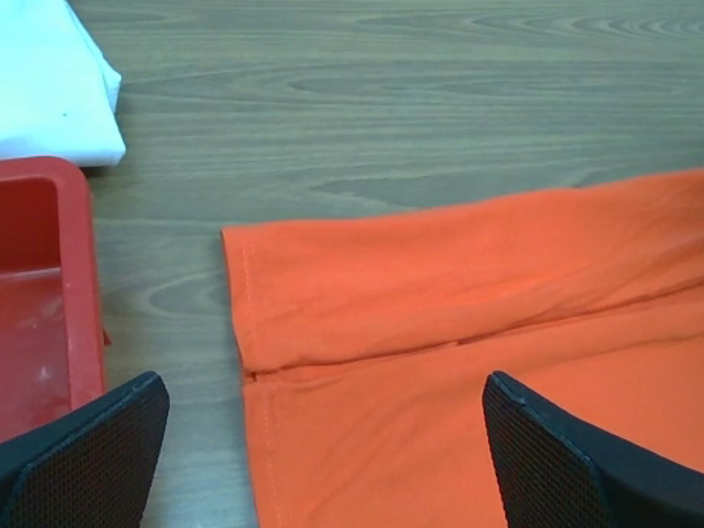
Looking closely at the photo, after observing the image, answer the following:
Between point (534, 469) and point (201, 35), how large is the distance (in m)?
0.435

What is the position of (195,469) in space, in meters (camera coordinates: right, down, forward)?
(-0.081, 0.106, 0.302)

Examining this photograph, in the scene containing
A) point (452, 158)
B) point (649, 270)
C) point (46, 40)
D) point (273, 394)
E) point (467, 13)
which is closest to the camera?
point (273, 394)

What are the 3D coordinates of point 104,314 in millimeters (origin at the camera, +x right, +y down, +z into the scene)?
(-141, 29, 338)

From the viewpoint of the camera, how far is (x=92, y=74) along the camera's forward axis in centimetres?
37.0

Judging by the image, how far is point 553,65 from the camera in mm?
502

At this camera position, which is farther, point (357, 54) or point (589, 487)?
point (357, 54)

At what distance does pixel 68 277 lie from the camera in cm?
26.3

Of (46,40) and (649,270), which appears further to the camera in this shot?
(649,270)

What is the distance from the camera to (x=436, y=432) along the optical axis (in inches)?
12.82

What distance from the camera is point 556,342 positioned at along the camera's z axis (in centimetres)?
35.9

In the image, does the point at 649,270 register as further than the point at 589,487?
Yes

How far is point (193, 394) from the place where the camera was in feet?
1.055

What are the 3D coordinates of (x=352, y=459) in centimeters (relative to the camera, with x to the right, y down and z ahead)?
(0.0, 10.4, 31.2)

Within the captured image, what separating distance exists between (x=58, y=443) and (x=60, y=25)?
14.63 inches

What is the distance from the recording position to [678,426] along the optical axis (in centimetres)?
34.9

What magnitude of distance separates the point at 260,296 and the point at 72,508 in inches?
9.94

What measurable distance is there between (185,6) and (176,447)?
1.116 feet

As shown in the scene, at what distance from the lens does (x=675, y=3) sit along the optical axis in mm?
570

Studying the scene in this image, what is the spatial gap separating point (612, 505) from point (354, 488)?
0.246m

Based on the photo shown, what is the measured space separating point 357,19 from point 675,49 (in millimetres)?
281

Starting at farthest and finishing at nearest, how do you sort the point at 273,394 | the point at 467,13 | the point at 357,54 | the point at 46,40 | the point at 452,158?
the point at 467,13
the point at 357,54
the point at 452,158
the point at 46,40
the point at 273,394

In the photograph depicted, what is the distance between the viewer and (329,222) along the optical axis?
37.8 centimetres
